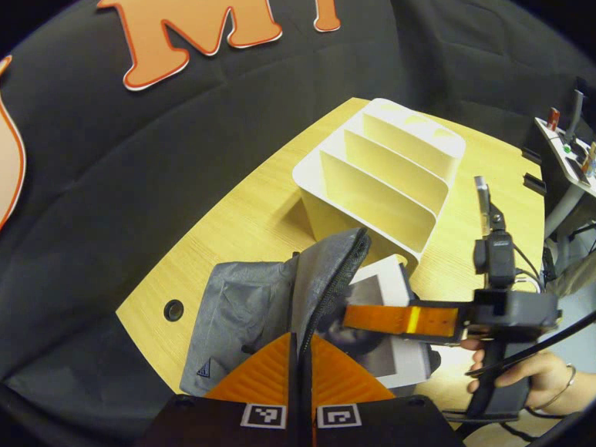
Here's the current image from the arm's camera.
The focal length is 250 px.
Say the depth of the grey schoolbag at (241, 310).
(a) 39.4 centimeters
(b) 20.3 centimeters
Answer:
a
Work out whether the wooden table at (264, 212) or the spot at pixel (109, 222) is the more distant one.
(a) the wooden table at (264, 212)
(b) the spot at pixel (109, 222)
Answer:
a
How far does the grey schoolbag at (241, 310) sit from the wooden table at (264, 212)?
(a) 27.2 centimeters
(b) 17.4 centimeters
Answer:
a
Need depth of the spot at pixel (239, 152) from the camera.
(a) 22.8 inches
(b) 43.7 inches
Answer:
a
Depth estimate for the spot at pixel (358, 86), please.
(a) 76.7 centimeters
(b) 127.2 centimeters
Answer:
a
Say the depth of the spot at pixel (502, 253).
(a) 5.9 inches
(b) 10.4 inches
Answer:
a
